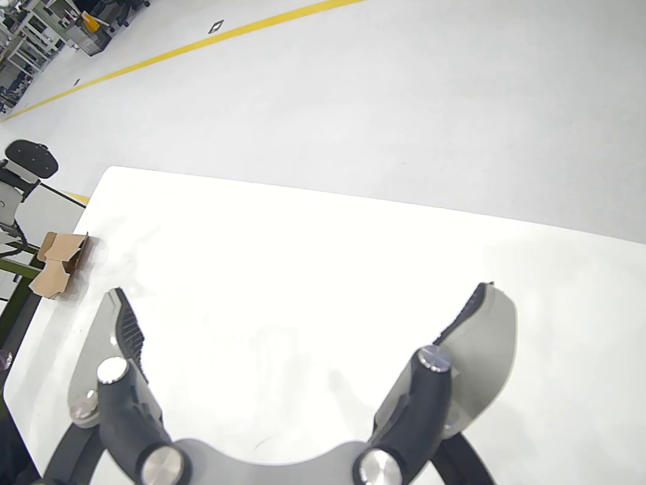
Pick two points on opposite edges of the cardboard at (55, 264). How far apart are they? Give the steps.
True span ≈ 14.4 cm
Opposite edges: (43, 296), (67, 234)
Span in pixels = sqrt((67 - 43)^2 + (296 - 234)^2) = 66 px
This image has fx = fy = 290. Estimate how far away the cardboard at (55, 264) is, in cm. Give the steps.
Depth = focal length * true span / span in pixels = 290 * 14.4 / 66 = 63.3 cm
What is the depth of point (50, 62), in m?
4.246
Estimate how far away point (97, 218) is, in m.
0.644
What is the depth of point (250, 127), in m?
1.522
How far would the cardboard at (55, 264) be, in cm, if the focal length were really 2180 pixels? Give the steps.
Depth = focal length * true span / span in pixels = 2180 * 14.4 / 66 = 475.6 cm
